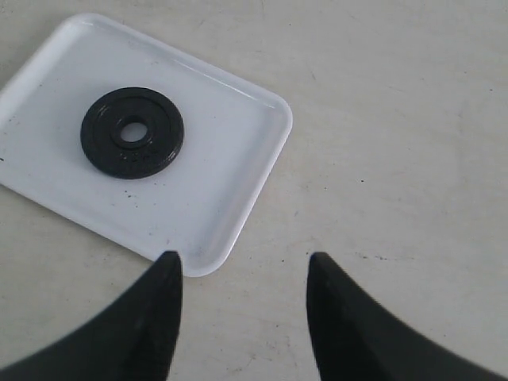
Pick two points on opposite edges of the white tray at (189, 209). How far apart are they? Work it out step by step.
Physical size ≈ 19.4 cm
Opposite edges: (88, 227), (175, 50)
Apparent size = √((175 - 88)² + (227 - 50)²) = 197 px
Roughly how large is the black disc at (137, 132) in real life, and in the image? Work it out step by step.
Physical size ≈ 9.0 cm
Opposite edges: (81, 132), (183, 132)
Apparent size = 183 - 81 = 102 px
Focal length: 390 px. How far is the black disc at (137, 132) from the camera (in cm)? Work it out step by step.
Depth = focal length · physical size / apparent size = 390 · 9.0 / 102 = 34.4 cm
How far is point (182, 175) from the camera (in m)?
0.358
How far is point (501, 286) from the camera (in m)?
0.342
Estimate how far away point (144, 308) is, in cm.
8.3
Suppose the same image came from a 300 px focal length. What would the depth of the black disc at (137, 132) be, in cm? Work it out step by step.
Depth = focal length · physical size / apparent size = 300 · 9.0 / 102 = 26.5 cm
